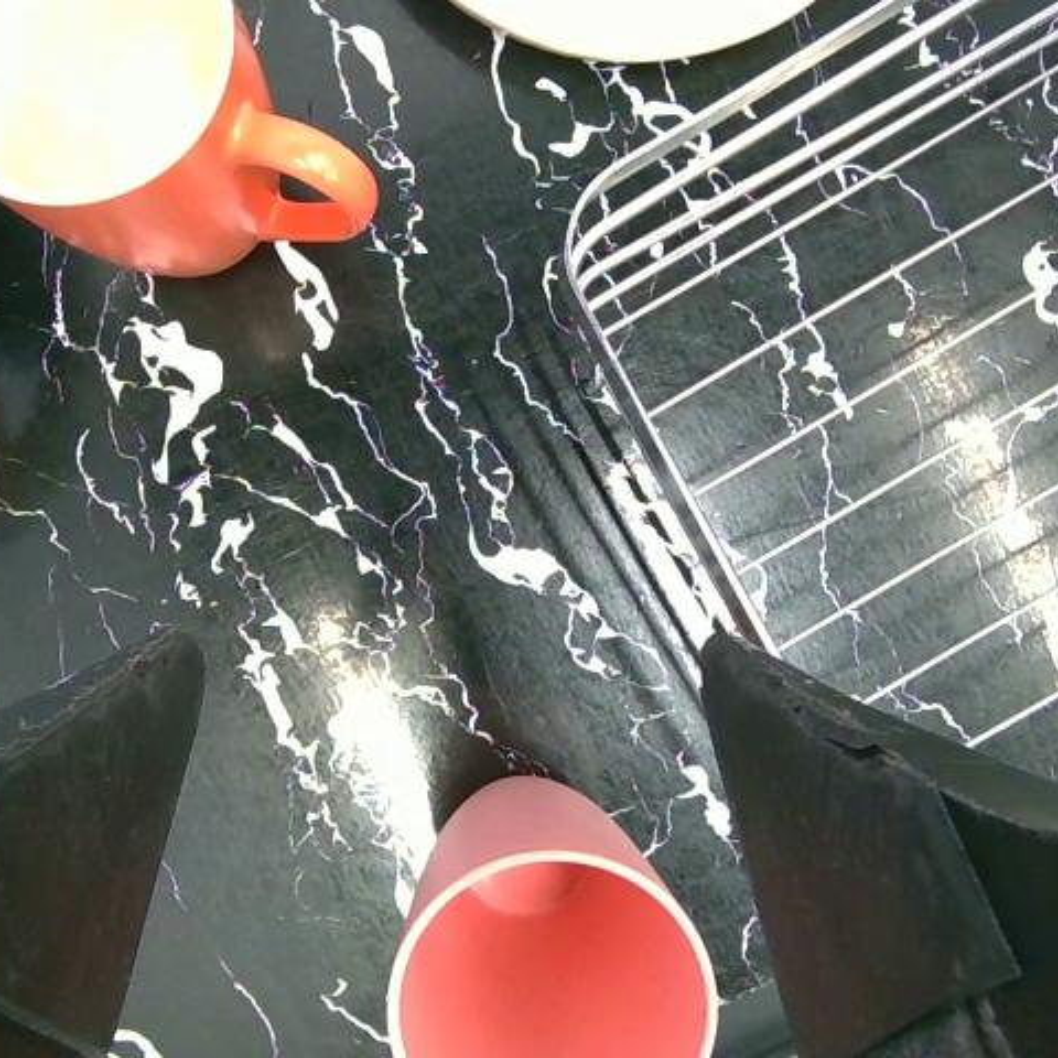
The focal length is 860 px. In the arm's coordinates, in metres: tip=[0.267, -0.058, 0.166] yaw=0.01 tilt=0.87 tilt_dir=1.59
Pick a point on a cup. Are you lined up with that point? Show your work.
Cup: pixel (117, 120)
Going straight down, the gripper lands at: (460, 595)
Error right in the image ≈ -0.088 m
Error up in the image ≈ 0.124 m
Image right, in the arm's axes = (cos(yaw), sin(yaw)) = (cos(0.01), sin(0.01)) = (1.000, 0.010)
Image up, in the arm's axes = (-sin(yaw), cos(yaw)) = (-0.010, 1.000)
Move = error right × image right + error up × image up = -0.088 × (1.000, 0.010) + 0.124 × (-0.010, 1.000) = (-0.089, 0.123) m
New position = tip + move = (0.267, -0.058) + (-0.089, 0.123) = (0.178, 0.065) m
Distance to move = √((-0.089)² + 0.123²) = 0.152 m
Lined up (within 0.02 m)? 0.152 ≥ 0.02, so no
